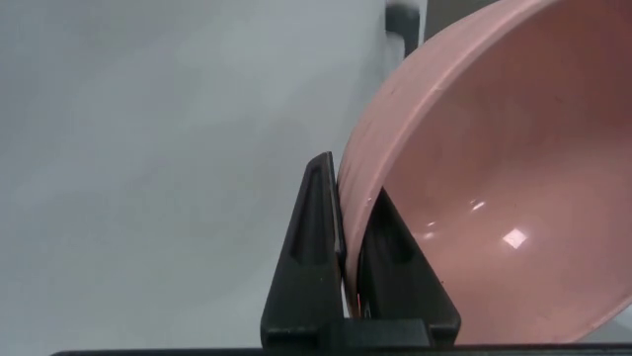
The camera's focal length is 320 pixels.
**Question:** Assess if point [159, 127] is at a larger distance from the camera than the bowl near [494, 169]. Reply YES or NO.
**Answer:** YES

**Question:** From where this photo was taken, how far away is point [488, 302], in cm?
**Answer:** 14.8 centimeters or so.

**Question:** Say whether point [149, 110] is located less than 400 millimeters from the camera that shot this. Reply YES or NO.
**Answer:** YES

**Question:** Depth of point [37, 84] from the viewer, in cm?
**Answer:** Approximately 13.5 centimeters.

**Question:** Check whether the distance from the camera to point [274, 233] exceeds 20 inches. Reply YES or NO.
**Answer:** NO

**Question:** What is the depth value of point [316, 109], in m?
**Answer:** I'd estimate 0.241 meters.

